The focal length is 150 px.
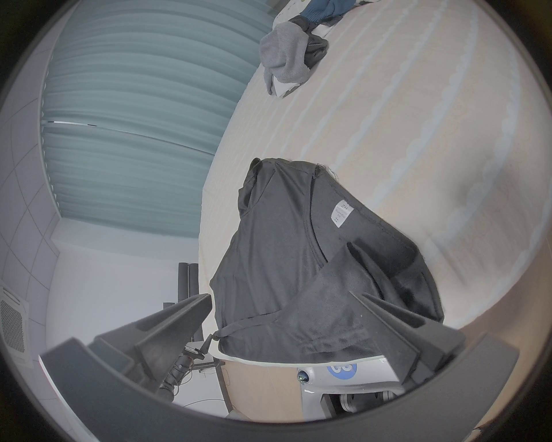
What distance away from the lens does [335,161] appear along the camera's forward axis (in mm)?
193

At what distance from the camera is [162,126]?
1.07m

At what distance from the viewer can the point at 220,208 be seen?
66.0 cm

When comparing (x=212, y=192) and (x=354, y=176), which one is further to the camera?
(x=212, y=192)

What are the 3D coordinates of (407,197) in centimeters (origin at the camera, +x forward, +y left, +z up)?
(11.5, -12.9, 2.3)

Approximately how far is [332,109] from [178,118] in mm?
1559

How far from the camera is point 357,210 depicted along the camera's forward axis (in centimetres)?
15.6

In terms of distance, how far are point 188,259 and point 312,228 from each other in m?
2.62

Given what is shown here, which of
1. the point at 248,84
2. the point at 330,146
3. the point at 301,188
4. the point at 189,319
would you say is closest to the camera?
the point at 189,319

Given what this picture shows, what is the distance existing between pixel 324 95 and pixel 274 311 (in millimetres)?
409

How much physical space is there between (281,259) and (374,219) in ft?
0.53

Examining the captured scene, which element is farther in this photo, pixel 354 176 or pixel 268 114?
pixel 268 114

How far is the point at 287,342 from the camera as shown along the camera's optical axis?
0.20 meters

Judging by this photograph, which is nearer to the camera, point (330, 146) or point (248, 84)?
point (330, 146)

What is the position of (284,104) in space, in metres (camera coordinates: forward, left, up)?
(0.332, -0.023, 0.308)

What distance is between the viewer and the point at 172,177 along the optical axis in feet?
5.04

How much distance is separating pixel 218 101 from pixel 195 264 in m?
2.23

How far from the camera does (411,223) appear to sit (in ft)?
0.36

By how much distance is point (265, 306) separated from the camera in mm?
264

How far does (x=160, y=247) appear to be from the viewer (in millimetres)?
2037

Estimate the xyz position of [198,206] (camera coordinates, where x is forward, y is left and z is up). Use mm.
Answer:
(2026, 1127, 220)

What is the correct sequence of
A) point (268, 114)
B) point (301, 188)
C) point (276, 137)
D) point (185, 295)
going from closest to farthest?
point (301, 188), point (276, 137), point (268, 114), point (185, 295)

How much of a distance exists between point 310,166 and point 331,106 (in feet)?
0.38
